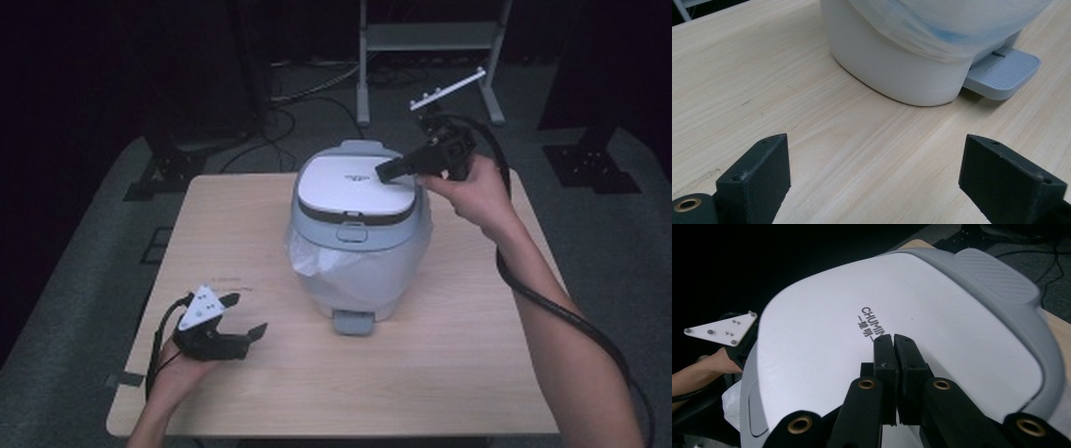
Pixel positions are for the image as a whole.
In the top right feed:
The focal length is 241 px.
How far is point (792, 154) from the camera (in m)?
0.20
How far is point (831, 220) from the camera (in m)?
0.16
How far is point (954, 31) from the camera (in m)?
0.15
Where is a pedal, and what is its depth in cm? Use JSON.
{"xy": [1000, 72], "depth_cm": 20.3}
